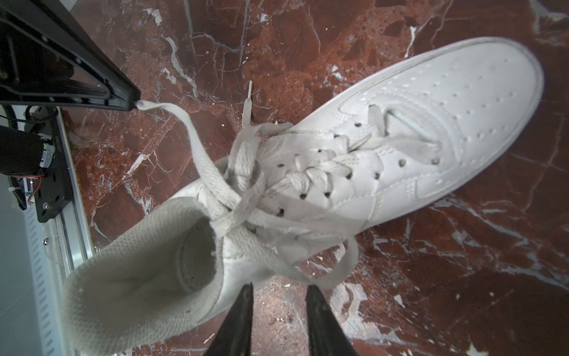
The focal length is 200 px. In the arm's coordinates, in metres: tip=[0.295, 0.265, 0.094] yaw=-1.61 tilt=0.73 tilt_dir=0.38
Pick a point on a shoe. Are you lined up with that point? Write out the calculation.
Shoe: pixel (400, 138)
Spot straight below the gripper: (308, 260)
Offset right in the image ≈ 0.061 m
Offset up in the image ≈ 0.068 m
Image right, in the arm's axes = (cos(yaw), sin(yaw)) = (cos(-1.61), sin(-1.61)) = (-0.039, -0.999)
Image up, in the arm's axes = (-sin(yaw), cos(yaw)) = (0.999, -0.039)
Move = offset right * image right + offset up * image up = 0.061 * (-0.039, -0.999) + 0.068 * (0.999, -0.039) = (0.066, -0.064) m
New position = tip + move = (0.295, 0.265) + (0.066, -0.064) = (0.361, 0.201) m
Distance to move = sqrt(0.066^2 + (-0.064)^2) = 0.092 m
Lined up (within 0.02 m)? 0.092 >= 0.02, so no
